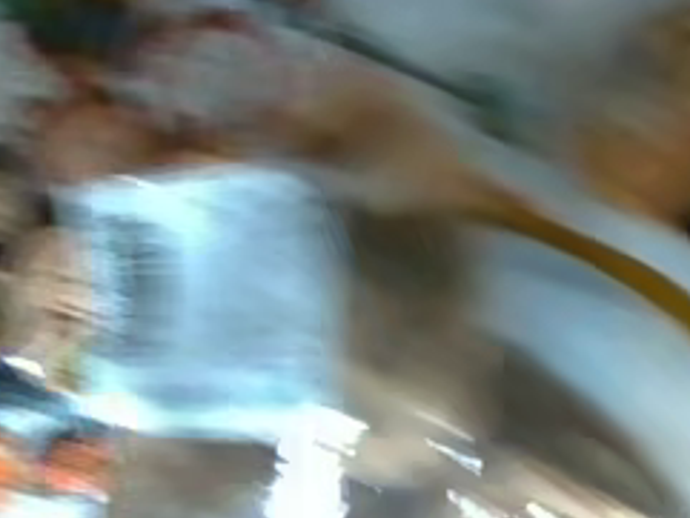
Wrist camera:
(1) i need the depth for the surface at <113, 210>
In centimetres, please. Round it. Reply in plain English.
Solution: The image puts the surface at <113, 210> at a depth of 16 centimetres.
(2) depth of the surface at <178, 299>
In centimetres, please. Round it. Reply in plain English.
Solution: The surface at <178, 299> is at a depth of 15 centimetres.
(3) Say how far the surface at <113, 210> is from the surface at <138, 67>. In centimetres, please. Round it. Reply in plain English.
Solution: The real-world distance between the surface at <113, 210> and the surface at <138, 67> is approximately 2 centimetres.
